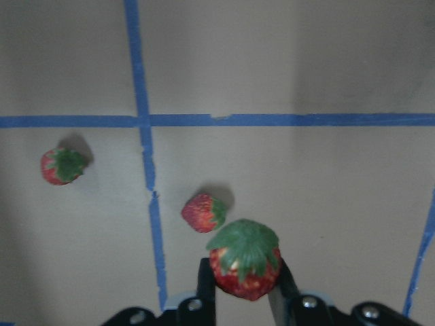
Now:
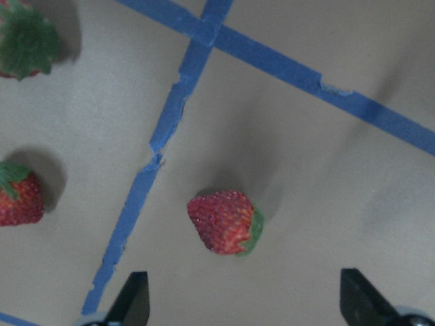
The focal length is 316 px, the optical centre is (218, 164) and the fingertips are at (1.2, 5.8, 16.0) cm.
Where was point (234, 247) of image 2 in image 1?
[208, 224]
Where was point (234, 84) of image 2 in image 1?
[171, 138]
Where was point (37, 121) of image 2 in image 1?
[88, 199]
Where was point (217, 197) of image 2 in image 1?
[192, 201]
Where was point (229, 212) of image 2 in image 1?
[197, 206]
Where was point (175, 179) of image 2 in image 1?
[169, 201]
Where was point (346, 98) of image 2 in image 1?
[230, 119]
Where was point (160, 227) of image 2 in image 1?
[176, 233]
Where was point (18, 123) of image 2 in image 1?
[80, 204]
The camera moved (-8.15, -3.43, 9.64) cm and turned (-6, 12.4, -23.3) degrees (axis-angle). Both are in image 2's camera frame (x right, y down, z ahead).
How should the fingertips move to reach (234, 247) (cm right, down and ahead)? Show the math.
Same point in image 1: (208, 224)
Lens distortion: small
Without the rotation = (208, 224) rotated by (6, -12.4, 23.3) degrees = (123, 170)
Shift in x = 123 - 234 = -111 px
Pixels from centre = 123 - 218 = -95 px
Depth = (focal length * move right - pixels from centre * move ahead) / shift = (316 * (-8.15) - (-95) * 9.64) / (-111) = (-2575.4 - (-915.8)) / (-111) = -1659.6 / (-111) = 15.0 cm
Right of the camera = (x - centre x) * depth / focal length = (234 - 218) * 15.0 / 316 = 0.8 cm
Down from the camera = (y - centre y) * depth / focal length = (247 - 164) * 15.0 / 316 = 3.9 cm
From the fingertips = (right, down, depth) - fingertips = (0.8, 3.9, 15.0) - (1.2, 5.8, 16.0) = (-0.4, -1.9, -1.0) cm
Between the fingers? no
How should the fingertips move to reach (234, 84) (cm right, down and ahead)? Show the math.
Same point in image 1: (171, 138)
Lens distortion: small
Without the rotation = (171, 138) rotated by (6, -12.4, 23.3) degrees = (121, 71)
Shift in x = 121 - 234 = -113 px
Pixels from centre = 121 - 218 = -97 px
Depth = (focal length * move right - pixels from centre * move ahead) / shift = (316 * (-8.15) - (-97) * 9.64) / (-113) = (-2575.4 - (-935.08)) / (-113) = -1640.32 / (-113) = 14.5 cm
Right of the camera = (x - centre x) * depth / focal length = (234 - 218) * 14.5 / 316 = 0.7 cm
Down from the camera = (y - centre y) * depth / focal length = (84 - 164) * 14.5 / 316 = -3.7 cm
From the fingertips = (right, down, depth) - fingertips = (0.7, -3.7, 14.5) - (1.2, 5.8, 16.0) = (-0.5, -9.5, -1.5) cm
Between the fingers? no
